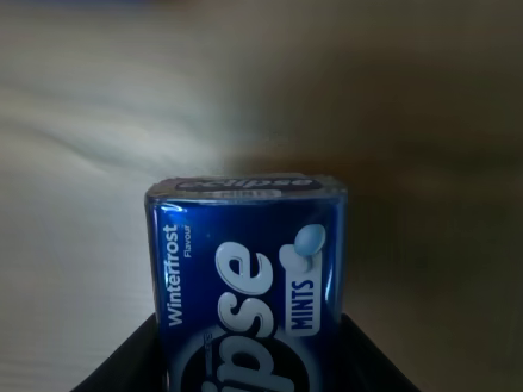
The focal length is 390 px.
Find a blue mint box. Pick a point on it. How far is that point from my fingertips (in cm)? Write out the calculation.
Where the fingertips would meet: pixel (261, 314), depth ≈ 9.9 cm
Blue mint box: pixel (247, 287), depth ≈ 7.4 cm
Ahead = object depth - fingertip depth = 7.4 - 9.9 = -2.5 cm
Right of the fingertips ≈ -0.3 cm
Down from the fingertips ≈ -1.3 cm
Total distance = √(ahead² + right² + down²) = √((-2.5)² + (-0.3)² + (-1.3)²) = 2.8 cm
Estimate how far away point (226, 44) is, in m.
0.147
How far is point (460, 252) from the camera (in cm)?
15.8
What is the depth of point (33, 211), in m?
0.158
